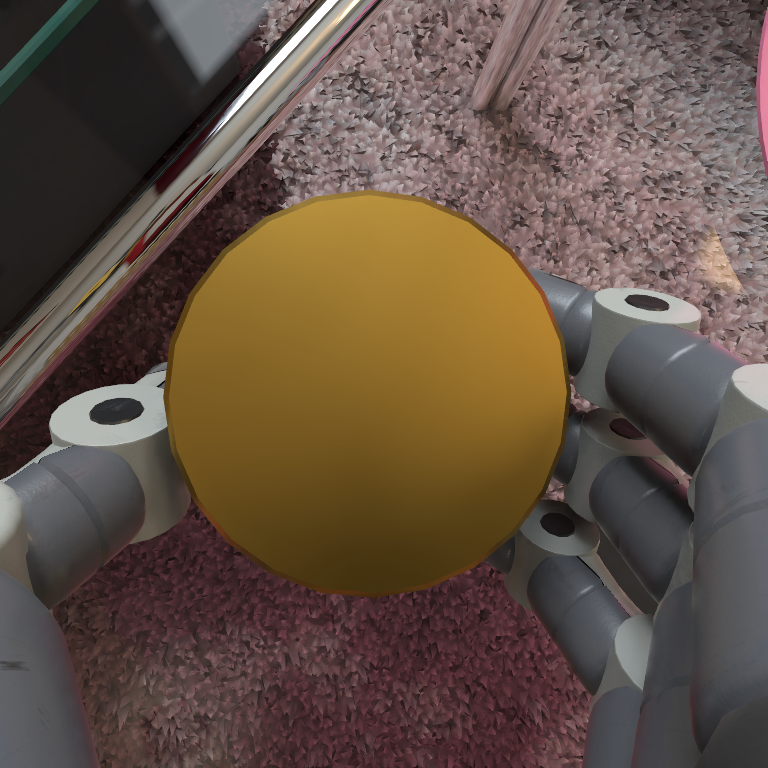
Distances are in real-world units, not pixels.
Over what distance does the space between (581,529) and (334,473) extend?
2.92 inches

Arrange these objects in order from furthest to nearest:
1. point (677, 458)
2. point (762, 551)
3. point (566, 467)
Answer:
point (566, 467) > point (677, 458) > point (762, 551)

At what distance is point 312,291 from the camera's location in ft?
0.364

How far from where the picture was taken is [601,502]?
0.419 feet

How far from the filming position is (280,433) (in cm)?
11.1

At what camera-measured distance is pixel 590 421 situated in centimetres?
13.9

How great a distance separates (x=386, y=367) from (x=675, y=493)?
6.2 cm

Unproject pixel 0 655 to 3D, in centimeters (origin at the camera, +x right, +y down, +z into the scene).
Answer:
(-4.8, 3.4, 7.3)

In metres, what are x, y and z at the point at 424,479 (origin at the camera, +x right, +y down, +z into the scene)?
(0.008, 0.018, 0.113)

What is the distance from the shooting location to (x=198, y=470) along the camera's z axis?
0.361 ft

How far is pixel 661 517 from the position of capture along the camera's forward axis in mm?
113

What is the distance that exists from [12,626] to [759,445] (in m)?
0.102

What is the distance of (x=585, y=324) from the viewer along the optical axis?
12.5cm

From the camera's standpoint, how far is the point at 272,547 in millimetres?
111

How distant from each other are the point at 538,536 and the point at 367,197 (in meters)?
0.092

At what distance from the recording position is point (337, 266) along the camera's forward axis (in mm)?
111

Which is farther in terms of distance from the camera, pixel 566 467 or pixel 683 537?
pixel 566 467

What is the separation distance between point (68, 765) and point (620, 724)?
0.090 meters

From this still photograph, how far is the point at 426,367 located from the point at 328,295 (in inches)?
0.91

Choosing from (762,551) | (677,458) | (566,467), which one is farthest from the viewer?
(566,467)

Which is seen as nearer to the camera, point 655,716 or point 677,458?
point 655,716

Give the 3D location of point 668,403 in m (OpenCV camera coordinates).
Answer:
(0.049, 0.003, 0.102)

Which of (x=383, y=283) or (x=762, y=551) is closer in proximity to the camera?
(x=762, y=551)
